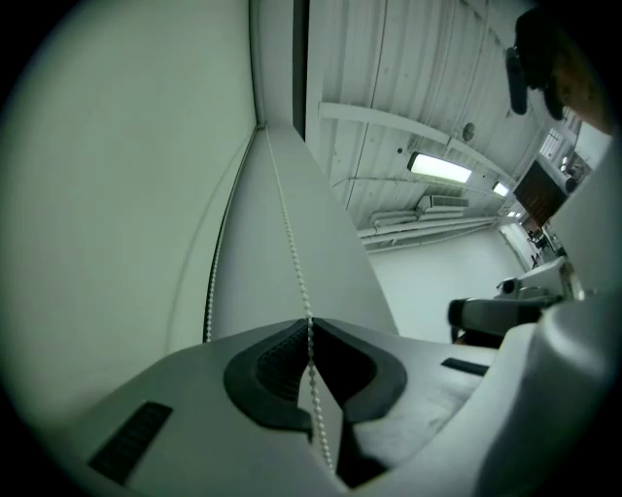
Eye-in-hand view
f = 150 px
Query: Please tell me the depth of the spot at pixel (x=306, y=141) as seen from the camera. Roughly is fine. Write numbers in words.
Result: ninety-six centimetres
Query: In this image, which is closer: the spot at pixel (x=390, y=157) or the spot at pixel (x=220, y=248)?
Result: the spot at pixel (x=220, y=248)
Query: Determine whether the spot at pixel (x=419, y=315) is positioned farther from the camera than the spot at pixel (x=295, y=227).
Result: yes
